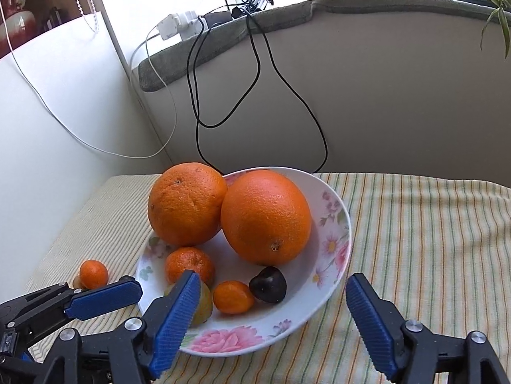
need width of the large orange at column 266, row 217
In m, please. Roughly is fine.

0.06 m.

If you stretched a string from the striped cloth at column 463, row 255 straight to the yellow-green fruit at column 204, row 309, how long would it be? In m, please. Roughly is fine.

0.19 m.

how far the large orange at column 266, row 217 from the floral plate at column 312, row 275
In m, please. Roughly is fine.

0.05 m.

